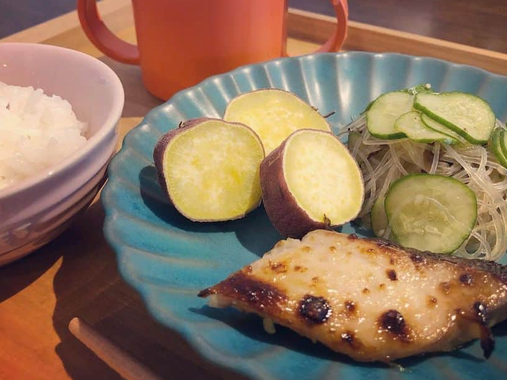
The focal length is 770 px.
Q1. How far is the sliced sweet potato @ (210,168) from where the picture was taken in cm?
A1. From the look of it, the sliced sweet potato @ (210,168) is 29.2 cm from the camera.

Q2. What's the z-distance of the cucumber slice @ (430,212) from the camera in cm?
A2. The cucumber slice @ (430,212) lies at roughly 29.1 cm from the camera.

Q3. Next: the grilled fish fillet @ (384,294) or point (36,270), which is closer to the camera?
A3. In this photo, of the grilled fish fillet @ (384,294) and point (36,270), the one closer to the camera is the grilled fish fillet @ (384,294).

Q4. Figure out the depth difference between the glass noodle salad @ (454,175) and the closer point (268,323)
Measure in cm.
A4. The distance from the camera to the glass noodle salad @ (454,175) exceeds that to point (268,323) by 7.3 cm.

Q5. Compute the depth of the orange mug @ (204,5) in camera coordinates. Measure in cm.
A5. Measured from the camera, the orange mug @ (204,5) is 33.5 cm away.

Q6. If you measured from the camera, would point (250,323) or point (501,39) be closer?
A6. Of point (250,323) and point (501,39), the camera is closer to point (250,323).

